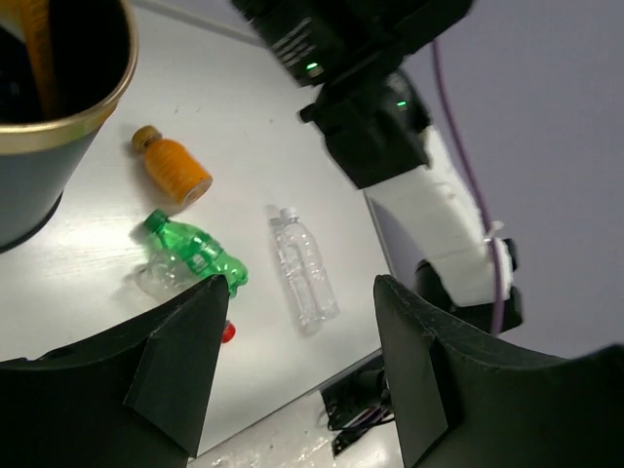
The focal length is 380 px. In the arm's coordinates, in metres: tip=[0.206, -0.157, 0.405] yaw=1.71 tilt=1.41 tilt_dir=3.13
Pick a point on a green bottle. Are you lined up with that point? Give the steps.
Green bottle: at (193, 246)
Spot straight below the gripper: (61, 375)
Offset right in the picture ≈ 0.102 m
Offset up in the picture ≈ 0.168 m
Picture right, in the arm's axes = (cos(yaw), sin(yaw)) = (cos(1.71), sin(1.71)) = (-0.139, 0.990)
Picture up, in the arm's axes = (-sin(yaw), cos(yaw)) = (-0.990, -0.139)
Move = offset right × picture right + offset up × picture up = 0.102 × (-0.139, 0.990) + 0.168 × (-0.990, -0.139) = (-0.180, 0.078) m
New position = tip + move = (0.206, -0.157) + (-0.180, 0.078) = (0.026, -0.079) m
Distance to move = √((-0.180)² + 0.078²) = 0.196 m
Lined up (within 0.02 m)? 0.196 ≥ 0.02, so no
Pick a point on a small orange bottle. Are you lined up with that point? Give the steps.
Small orange bottle: at (174, 170)
Spot straight below the gripper: (61, 375)
Offset right in the picture ≈ 0.054 m
Offset up in the picture ≈ 0.264 m
Picture right, in the arm's axes = (cos(yaw), sin(yaw)) = (cos(1.71), sin(1.71)) = (-0.139, 0.990)
Picture up, in the arm's axes = (-sin(yaw), cos(yaw)) = (-0.990, -0.139)
Move = offset right × picture right + offset up × picture up = 0.054 × (-0.139, 0.990) + 0.264 × (-0.990, -0.139) = (-0.269, 0.017) m
New position = tip + move = (0.206, -0.157) + (-0.269, 0.017) = (-0.063, -0.140) m
Distance to move = √((-0.269)² + 0.017²) = 0.270 m
Lined up (within 0.02 m)? 0.270 ≥ 0.02, so no
